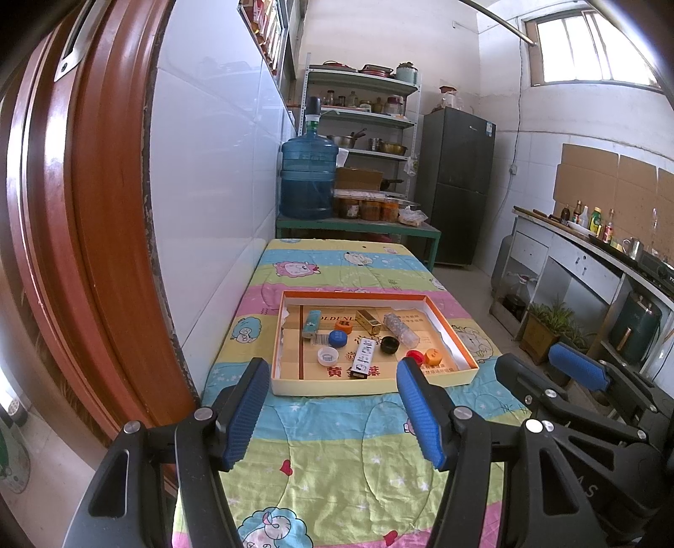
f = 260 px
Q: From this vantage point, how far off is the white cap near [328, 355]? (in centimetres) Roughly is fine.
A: 38 cm
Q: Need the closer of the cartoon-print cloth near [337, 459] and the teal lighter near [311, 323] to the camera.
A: The cartoon-print cloth
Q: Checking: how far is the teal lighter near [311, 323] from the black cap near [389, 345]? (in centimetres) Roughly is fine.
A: 13 cm
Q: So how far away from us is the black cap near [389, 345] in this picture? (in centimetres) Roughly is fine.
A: 41 cm
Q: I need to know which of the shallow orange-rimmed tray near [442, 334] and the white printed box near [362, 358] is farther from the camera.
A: The shallow orange-rimmed tray
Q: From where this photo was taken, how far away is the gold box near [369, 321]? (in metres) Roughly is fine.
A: 0.44 m
